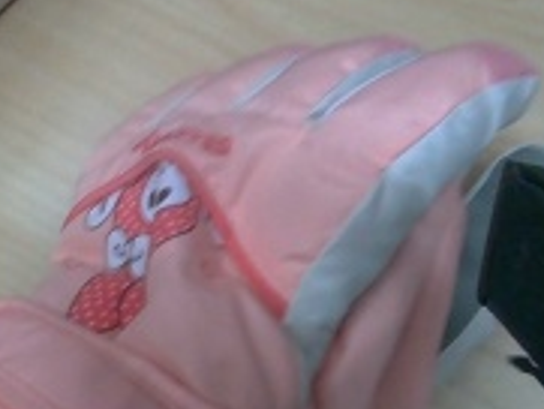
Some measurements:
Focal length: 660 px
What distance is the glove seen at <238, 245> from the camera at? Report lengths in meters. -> around 0.141 m
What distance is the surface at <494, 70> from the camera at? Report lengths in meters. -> around 0.148 m
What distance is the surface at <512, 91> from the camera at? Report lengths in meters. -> around 0.148 m
